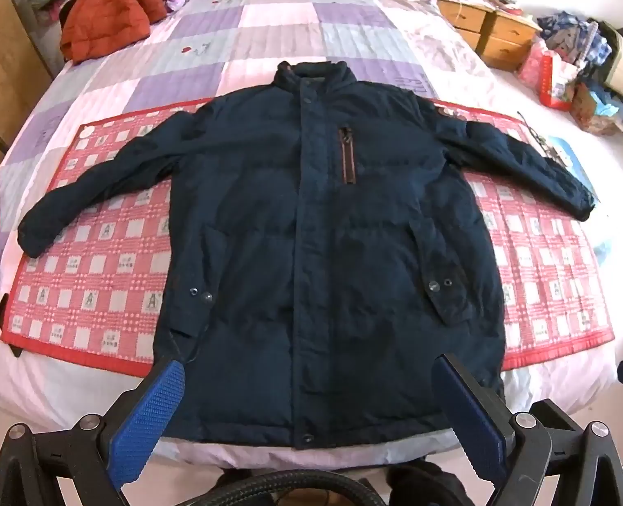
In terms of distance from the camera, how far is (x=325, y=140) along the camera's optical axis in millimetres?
416

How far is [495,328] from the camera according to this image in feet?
1.002

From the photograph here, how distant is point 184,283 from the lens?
0.321 m

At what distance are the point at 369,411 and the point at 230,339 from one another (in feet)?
0.621

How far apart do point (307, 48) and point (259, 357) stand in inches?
35.01

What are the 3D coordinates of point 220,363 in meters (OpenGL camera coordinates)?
(-0.111, -0.133, -0.289)

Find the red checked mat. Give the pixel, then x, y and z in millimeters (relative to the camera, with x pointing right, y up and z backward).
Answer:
[104,252], at (-357, 3, -358)

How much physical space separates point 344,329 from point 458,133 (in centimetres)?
44.0

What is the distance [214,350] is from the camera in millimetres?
296

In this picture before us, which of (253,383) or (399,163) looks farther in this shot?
(399,163)

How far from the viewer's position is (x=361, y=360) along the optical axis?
29.3 cm

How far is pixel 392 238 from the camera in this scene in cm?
35.6

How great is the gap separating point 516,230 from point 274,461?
53.2 centimetres

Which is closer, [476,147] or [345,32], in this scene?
[476,147]

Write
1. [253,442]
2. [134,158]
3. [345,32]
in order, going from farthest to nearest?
[345,32]
[134,158]
[253,442]

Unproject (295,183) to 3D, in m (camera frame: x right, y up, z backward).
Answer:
(-0.024, 0.104, -0.388)

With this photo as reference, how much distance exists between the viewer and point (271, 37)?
2.357ft

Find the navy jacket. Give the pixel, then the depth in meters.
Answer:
[309,244], 0.352 meters

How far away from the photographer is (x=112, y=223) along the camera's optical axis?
0.380 metres

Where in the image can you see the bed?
(64, 383)
